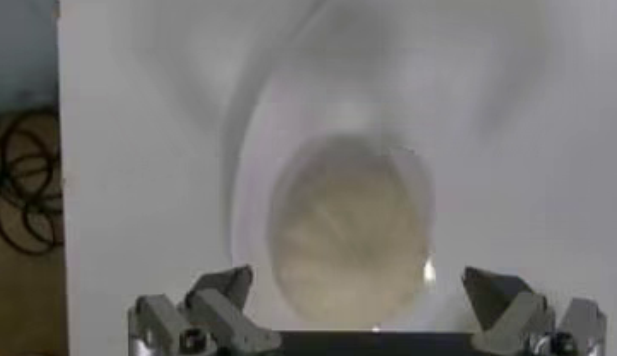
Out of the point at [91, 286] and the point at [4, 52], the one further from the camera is the point at [4, 52].
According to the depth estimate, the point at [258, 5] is 30cm from the camera.
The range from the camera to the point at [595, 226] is 31cm.
